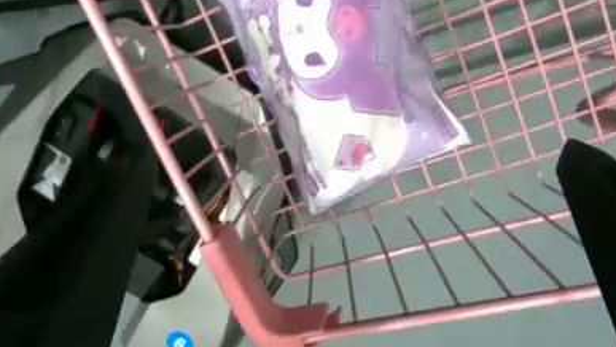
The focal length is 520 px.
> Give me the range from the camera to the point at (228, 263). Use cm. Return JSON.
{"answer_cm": 28.2}
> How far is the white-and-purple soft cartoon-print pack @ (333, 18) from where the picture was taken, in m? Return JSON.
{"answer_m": 0.256}
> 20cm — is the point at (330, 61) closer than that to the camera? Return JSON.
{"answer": false}
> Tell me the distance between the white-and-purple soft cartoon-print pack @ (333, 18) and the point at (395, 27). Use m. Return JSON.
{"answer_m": 0.035}
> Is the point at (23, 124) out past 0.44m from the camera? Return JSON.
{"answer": true}
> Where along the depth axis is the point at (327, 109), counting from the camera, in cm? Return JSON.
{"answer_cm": 26.2}
